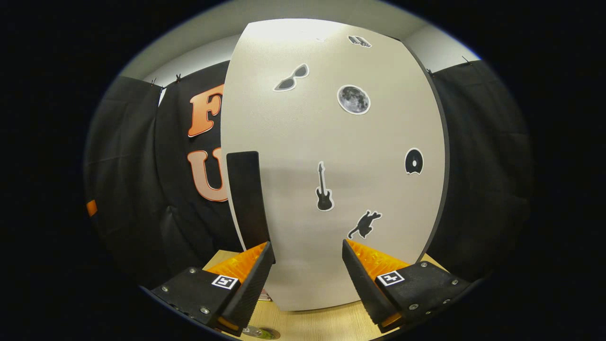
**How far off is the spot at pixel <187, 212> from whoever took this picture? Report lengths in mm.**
461

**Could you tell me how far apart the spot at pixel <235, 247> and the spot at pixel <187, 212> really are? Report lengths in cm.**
25.5

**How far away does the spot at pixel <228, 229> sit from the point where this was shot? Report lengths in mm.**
496

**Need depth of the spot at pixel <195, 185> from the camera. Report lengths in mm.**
466

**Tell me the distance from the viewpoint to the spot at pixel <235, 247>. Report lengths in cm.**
50.4

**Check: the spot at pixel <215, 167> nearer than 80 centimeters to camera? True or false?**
true

